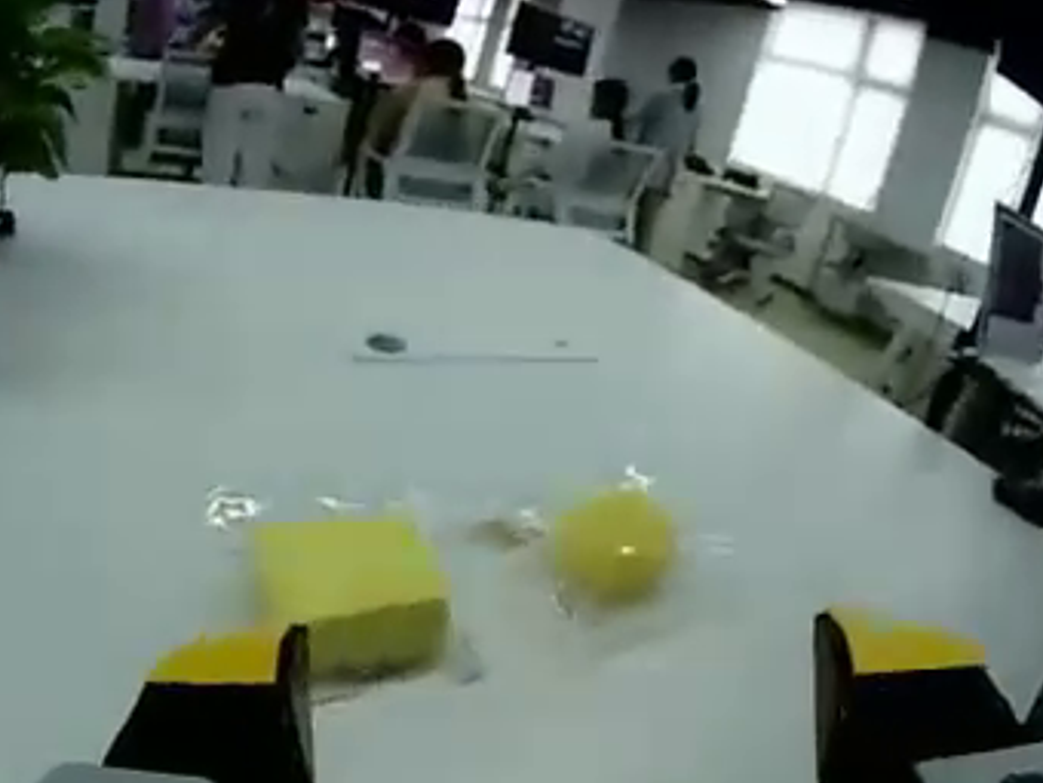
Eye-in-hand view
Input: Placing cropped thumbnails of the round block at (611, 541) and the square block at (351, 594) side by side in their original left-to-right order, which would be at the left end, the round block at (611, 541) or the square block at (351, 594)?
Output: the square block
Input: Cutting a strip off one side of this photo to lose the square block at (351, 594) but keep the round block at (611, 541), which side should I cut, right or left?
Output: left
